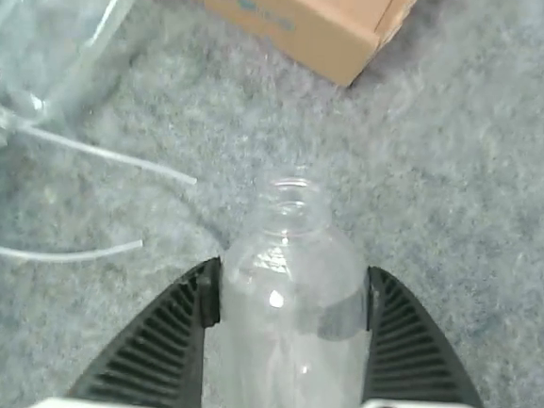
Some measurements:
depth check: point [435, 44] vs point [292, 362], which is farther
point [435, 44]
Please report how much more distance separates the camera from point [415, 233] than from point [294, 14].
about 3.9 centimeters
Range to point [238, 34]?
about 23.3 centimeters
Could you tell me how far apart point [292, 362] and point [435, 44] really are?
about 19.6 centimeters
